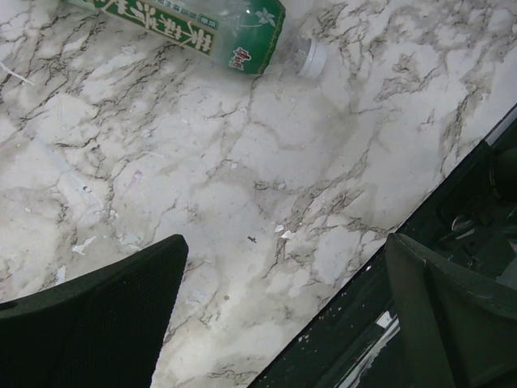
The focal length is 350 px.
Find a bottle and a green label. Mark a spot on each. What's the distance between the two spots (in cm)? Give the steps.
Bottle: pixel (237, 31), depth ≈ 25.0 cm
Green label: pixel (259, 28), depth ≈ 25.1 cm
Gap across the image ≈ 1.6 cm
Depth gap = 25.1 − 25.0 = 0.1 cm
Straight-line distance = √(gap across the image² + depth gap²) = √(1.6² + 0.1²) = 1.6 cm
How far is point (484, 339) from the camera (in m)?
0.07
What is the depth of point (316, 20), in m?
0.34
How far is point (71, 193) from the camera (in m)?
0.26
